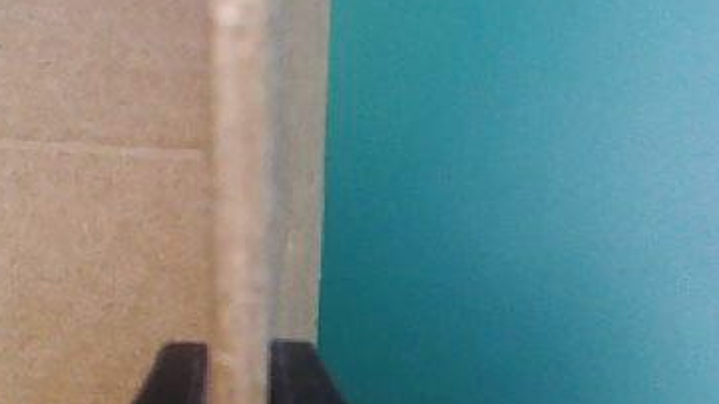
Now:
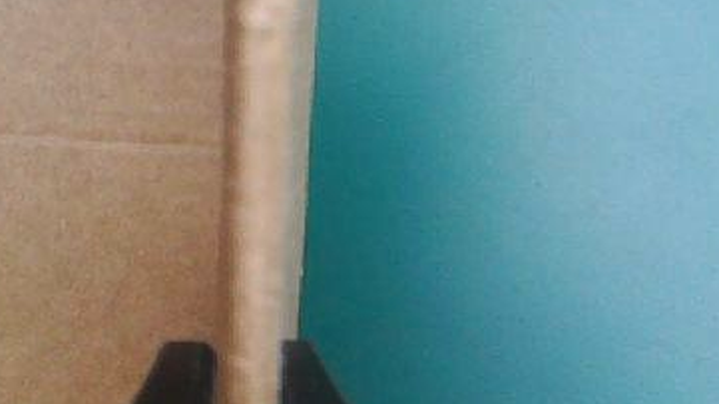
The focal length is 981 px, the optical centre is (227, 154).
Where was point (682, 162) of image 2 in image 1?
[693, 259]
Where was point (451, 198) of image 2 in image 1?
[508, 290]
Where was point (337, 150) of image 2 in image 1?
[417, 254]
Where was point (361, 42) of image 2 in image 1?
[435, 170]
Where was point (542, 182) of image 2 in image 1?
[581, 276]
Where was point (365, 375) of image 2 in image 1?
out of view
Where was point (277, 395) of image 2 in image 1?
on the gripper
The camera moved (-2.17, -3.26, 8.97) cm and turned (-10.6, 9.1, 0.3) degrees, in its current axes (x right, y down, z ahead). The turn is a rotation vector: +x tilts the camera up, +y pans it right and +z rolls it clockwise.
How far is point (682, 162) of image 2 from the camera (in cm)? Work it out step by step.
In image 1: (693, 259)
Lens distortion: small
Corrected for the turn = (693, 259) rotated by (10.6, -9.1, -0.3) degrees = (513, 74)
Parallax in x = 513 - 682 = -169 px
Pixels from centre = 513 - 227 = 286 px
Depth = (focal length * move right - pixels from centre * move ahead) / parallax = (981 * (-2.17) - 286 * 8.97) / (-169) = (-2128.77 - 2565.42) / (-169) = -4694.19 / (-169) = 27.8 cm
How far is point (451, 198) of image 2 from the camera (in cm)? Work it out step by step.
In image 1: (508, 290)
Lens distortion: small
Corrected for the turn = (508, 290) rotated by (10.6, -9.1, -0.3) degrees = (344, 105)
Parallax in x = 344 - 451 = -107 px
Pixels from centre = 344 - 227 = 117 px
Depth = (focal length * move right - pixels from centre * move ahead) / parallax = (981 * (-2.17) - 117 * 8.97) / (-107) = (-2128.77 - 1049.49) / (-107) = -3178.26 / (-107) = 29.7 cm
